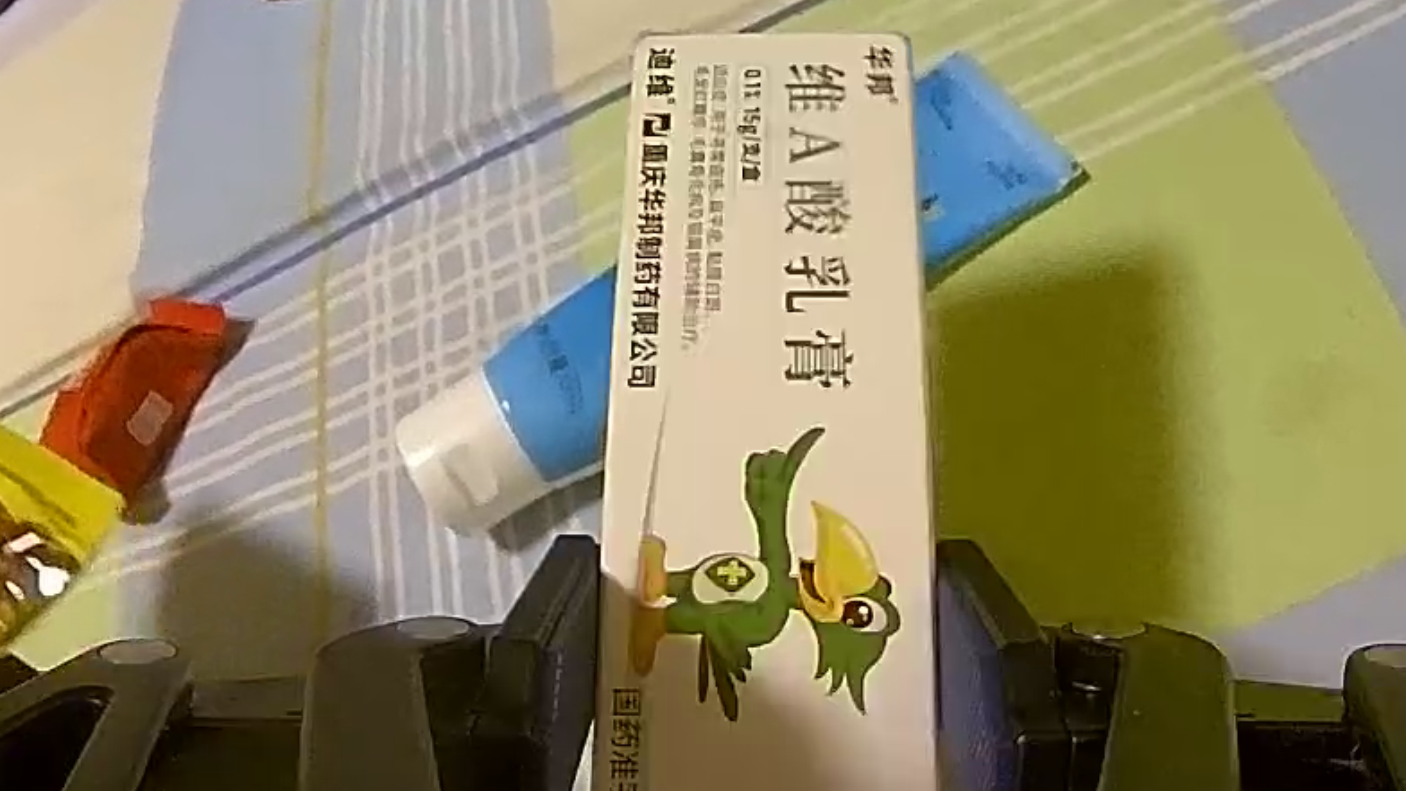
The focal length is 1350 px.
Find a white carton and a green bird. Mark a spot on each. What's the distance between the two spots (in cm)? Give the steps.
White carton: at (763, 777), depth: about 12.2 cm
Green bird: at (743, 598), depth: about 13.2 cm
Offset in the image plane: about 1.6 cm
Depth offset = 13.2 - 12.2 = 1.0 cm
Straight-line distance = sqrt(offset in the image plane^2 + depth offset^2) = sqrt(1.6^2 + 1.0^2) = 1.9 cm
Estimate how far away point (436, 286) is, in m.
0.316
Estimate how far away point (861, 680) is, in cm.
12.7
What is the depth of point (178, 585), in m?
0.301
